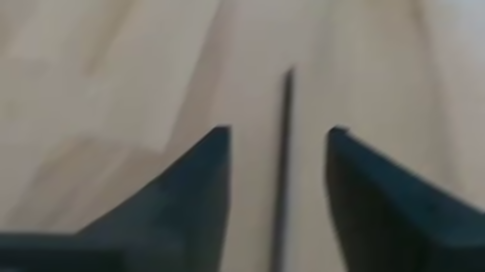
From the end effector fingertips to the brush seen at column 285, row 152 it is 8.7 centimetres.
